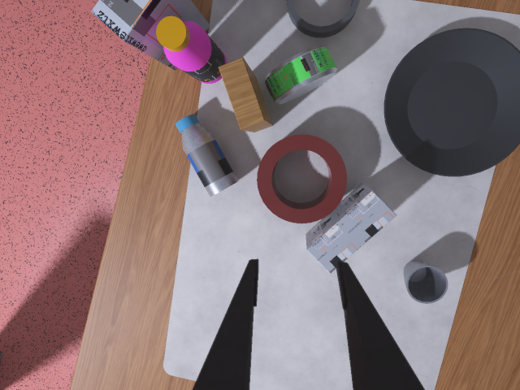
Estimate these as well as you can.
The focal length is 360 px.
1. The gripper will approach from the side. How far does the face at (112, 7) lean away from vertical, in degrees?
90°.
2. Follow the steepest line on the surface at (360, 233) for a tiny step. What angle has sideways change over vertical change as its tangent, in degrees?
90°.
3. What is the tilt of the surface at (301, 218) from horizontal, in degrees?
0°.
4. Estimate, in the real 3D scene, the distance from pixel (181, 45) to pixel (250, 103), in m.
0.09 metres.
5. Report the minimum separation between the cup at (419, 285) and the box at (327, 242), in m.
0.08 metres.
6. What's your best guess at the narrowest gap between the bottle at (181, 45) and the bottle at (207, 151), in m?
0.04 metres.
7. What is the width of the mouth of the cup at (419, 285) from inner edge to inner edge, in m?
0.05 metres.
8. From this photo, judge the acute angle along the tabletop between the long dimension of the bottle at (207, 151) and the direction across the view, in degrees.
61°.
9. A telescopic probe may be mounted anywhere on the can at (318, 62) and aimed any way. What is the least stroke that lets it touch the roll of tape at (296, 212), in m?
0.04 metres.
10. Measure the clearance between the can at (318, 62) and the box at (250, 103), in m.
0.01 metres.
